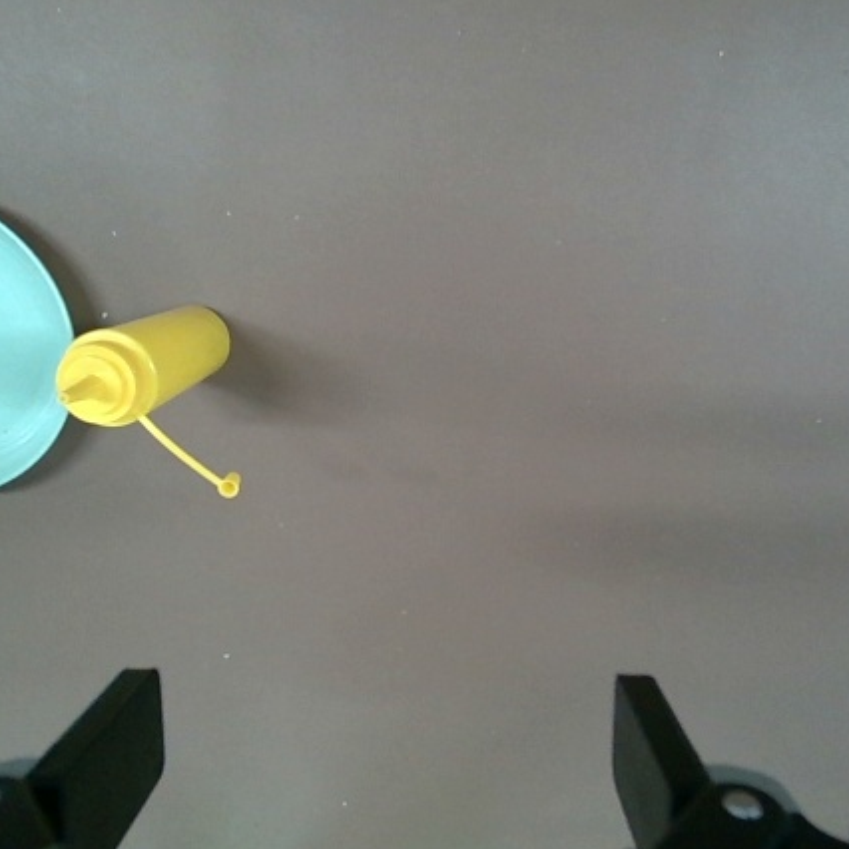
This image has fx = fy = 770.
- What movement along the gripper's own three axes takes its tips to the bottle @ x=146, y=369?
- 132 millimetres to the left / 55 millimetres up / 218 millimetres forward
